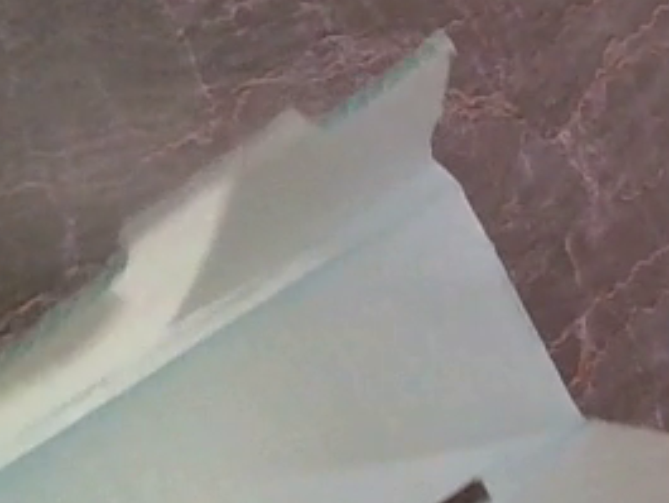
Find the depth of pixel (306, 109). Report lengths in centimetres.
About 19.6 cm.

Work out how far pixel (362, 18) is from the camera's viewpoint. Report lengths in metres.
About 0.204 m.

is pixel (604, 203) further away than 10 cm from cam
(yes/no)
Yes.

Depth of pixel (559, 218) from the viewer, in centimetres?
About 22.5 cm.

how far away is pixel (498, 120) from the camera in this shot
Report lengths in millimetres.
About 219 mm.

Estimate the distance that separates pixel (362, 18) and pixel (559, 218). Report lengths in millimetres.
About 65 mm.

